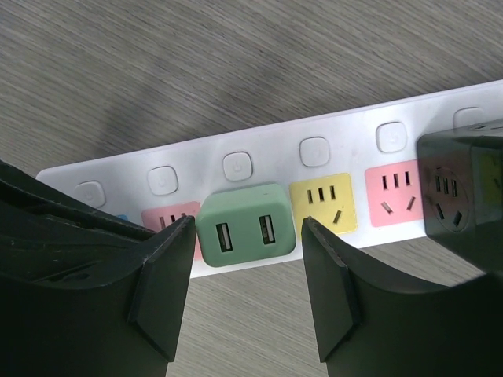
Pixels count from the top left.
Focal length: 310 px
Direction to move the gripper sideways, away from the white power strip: left.
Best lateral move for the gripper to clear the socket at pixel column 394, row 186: left.
